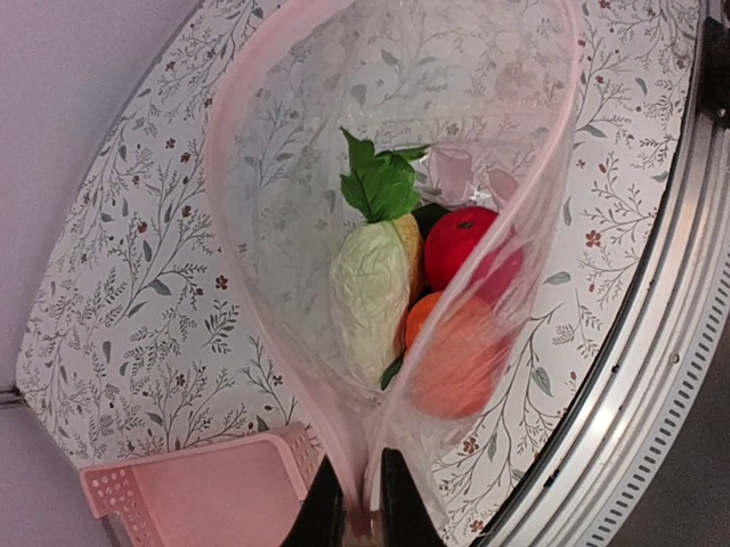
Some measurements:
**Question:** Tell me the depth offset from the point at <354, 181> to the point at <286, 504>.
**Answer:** Around 148mm deeper.

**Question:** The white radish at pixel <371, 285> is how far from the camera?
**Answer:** I'd say 219mm.

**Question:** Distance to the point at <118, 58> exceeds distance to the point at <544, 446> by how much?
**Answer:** 127mm.

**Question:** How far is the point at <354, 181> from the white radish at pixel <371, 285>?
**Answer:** approx 60mm

